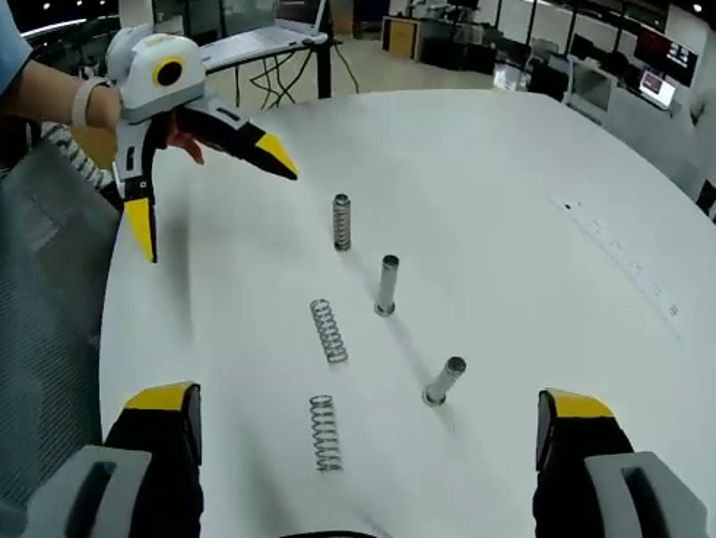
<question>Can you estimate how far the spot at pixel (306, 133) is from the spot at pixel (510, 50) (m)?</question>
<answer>Just about 5.124 m.</answer>
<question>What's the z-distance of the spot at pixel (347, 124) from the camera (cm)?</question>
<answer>The spot at pixel (347, 124) sits about 49.5 cm away.</answer>
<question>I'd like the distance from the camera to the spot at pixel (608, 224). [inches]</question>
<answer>Its depth is about 13.5 in.</answer>
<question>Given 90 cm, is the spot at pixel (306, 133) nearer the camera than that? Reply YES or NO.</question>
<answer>YES.</answer>
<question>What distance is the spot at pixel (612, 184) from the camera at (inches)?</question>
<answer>Around 16.7 in.</answer>
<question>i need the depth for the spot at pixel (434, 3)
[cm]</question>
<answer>347.6 cm, roughly.</answer>
